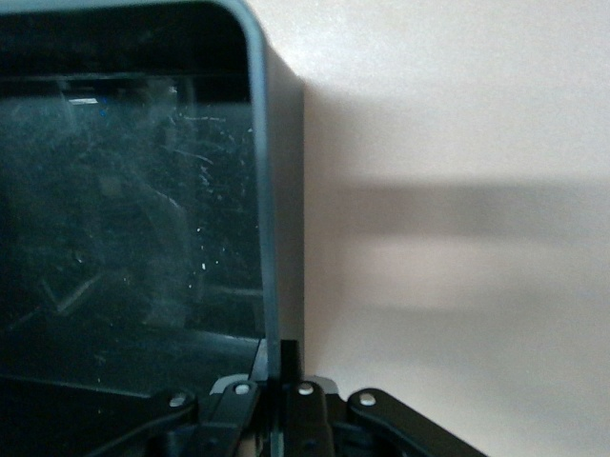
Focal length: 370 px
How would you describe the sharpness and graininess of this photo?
Slightly soft and grainy
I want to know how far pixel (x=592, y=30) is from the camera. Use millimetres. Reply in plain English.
Roughly 160 mm from the viewpoint.
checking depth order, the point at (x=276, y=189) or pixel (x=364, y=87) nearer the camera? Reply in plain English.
The point at (x=276, y=189) is the nearer one.
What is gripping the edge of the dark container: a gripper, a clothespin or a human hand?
Gripper
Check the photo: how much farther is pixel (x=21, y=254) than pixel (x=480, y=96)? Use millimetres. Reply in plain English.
59 mm more distance.
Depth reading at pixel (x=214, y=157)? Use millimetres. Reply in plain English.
Somewhere near 199 mm.
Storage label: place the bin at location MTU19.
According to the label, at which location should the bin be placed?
The bin should be placed at location MTU19.
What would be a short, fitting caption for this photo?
Gripper at a dark bin's edge
